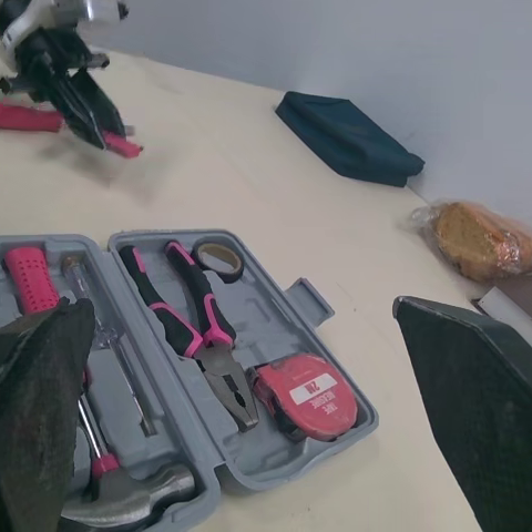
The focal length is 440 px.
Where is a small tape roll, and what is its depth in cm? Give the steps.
Pixel: (217, 257)
Opposite edges: (195, 245), (242, 273)
Apparent size = √((242 − 195)² + (273 − 245)²) = 55 px
Actual size ≈ 4.5 cm
Depth = focal length × actual size ÷ apparent size = 440 × 4.5 ÷ 55 = 36.0 cm
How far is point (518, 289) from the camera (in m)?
0.563
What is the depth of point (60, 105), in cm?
38.0
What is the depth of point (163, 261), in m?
0.345
